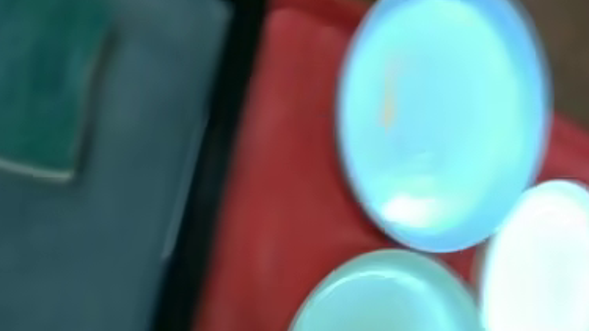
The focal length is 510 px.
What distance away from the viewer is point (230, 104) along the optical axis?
0.28m

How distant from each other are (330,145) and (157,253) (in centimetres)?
13.4

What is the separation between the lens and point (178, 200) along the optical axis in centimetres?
27.9

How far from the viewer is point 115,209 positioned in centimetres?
26.0

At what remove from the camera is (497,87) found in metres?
0.41

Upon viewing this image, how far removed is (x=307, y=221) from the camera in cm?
32.4

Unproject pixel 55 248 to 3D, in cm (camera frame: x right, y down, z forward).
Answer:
(-12.0, 4.1, 24.2)

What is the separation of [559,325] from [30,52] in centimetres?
44.9

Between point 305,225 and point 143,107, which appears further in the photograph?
point 305,225

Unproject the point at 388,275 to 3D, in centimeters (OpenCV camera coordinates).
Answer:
(6.2, 7.4, 34.6)

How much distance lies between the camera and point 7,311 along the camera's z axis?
227 mm

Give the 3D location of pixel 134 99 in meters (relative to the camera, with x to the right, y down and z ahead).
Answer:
(-0.087, -0.036, 0.272)

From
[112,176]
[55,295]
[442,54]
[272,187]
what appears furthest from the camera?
[442,54]

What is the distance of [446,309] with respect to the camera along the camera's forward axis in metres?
0.37

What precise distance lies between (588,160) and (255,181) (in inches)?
13.16

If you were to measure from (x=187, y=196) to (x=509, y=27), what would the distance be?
261mm

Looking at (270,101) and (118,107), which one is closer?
(118,107)

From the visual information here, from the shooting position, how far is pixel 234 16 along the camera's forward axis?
30.3 centimetres

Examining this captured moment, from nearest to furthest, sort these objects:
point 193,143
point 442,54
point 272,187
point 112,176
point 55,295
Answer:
point 55,295
point 112,176
point 193,143
point 272,187
point 442,54

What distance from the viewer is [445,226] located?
0.38 m

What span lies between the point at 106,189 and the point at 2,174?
0.05m

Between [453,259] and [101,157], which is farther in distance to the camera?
[453,259]

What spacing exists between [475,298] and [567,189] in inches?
4.93
